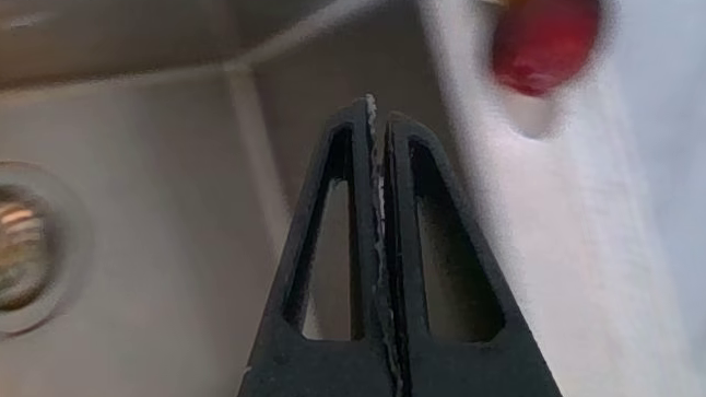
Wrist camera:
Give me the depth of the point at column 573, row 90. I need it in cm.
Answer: 57 cm
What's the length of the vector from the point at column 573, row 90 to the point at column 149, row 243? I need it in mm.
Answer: 358 mm
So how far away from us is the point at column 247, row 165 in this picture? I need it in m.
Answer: 0.64 m
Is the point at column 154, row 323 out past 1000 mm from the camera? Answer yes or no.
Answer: No
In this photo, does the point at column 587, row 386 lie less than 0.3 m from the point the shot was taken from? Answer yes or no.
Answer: No
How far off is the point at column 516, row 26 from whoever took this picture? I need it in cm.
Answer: 50 cm
